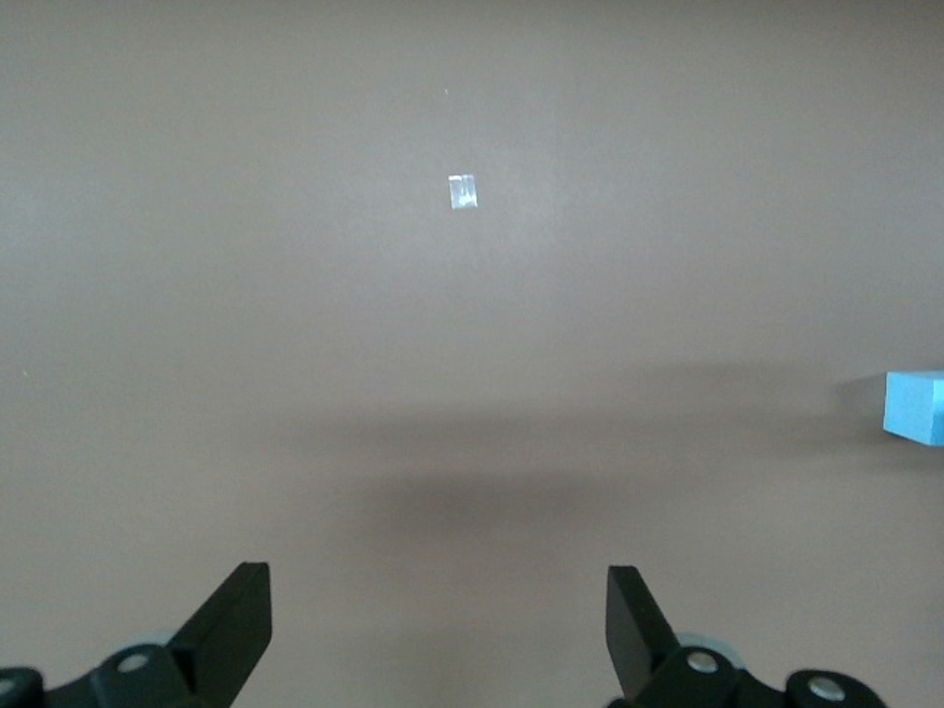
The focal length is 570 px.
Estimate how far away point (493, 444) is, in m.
0.588
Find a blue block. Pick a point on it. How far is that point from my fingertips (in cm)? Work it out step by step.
Where the fingertips would meet: pixel (440, 576), depth ≈ 16.4 cm
Blue block: pixel (912, 391), depth ≈ 55.1 cm
Ahead = object depth - fingertip depth = 55.1 - 16.4 = 38.7 cm
Right of the fingertips ≈ 43.4 cm
Down from the fingertips ≈ -3.2 cm
Distance = √(ahead² + right² + down²) = √(38.7² + 43.4² + (-3.2)²) = 58.2 cm
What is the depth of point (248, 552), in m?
0.611
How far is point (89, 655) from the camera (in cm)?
63.2
